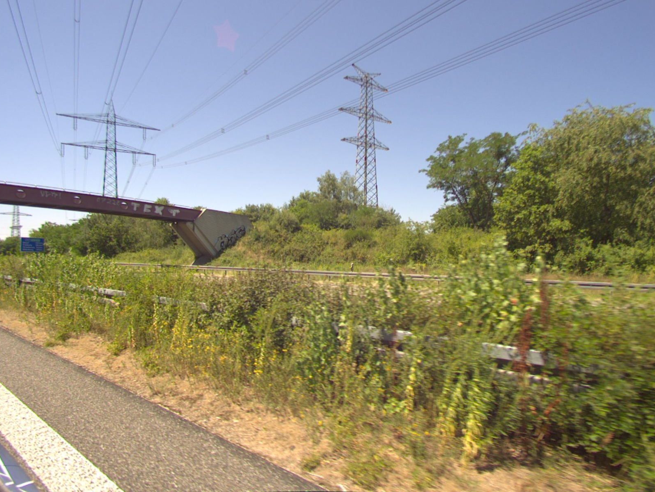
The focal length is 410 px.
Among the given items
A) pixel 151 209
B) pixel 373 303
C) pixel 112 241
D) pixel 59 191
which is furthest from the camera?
pixel 112 241

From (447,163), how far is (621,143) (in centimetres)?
1808

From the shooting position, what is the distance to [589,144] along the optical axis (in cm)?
2558

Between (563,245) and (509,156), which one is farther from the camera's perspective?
(509,156)

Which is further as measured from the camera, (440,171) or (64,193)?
(440,171)

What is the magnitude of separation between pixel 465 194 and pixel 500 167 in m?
4.52

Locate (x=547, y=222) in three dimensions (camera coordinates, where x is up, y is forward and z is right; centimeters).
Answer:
(145, 2630, 1394)

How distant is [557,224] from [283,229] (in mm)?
29737

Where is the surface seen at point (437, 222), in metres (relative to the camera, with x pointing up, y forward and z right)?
(2.97, 54.62, 14.61)

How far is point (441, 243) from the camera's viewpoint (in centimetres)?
3365

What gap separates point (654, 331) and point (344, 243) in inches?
1479

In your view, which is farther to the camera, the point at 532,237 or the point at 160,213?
the point at 160,213

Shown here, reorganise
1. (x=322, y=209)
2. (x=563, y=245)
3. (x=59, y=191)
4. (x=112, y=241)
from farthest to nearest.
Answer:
(x=112, y=241) → (x=322, y=209) → (x=59, y=191) → (x=563, y=245)

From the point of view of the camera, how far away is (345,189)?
238ft

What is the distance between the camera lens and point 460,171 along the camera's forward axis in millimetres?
46432

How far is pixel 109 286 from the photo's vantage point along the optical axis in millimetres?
8315

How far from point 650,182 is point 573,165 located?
4091 mm

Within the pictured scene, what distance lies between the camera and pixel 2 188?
100ft

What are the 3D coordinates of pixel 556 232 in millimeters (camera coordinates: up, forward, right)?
(809, 25318, 13926)

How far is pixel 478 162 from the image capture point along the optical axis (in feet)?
129

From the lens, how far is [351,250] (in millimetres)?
36748

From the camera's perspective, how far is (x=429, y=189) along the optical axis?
44518 millimetres

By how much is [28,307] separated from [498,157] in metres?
41.3
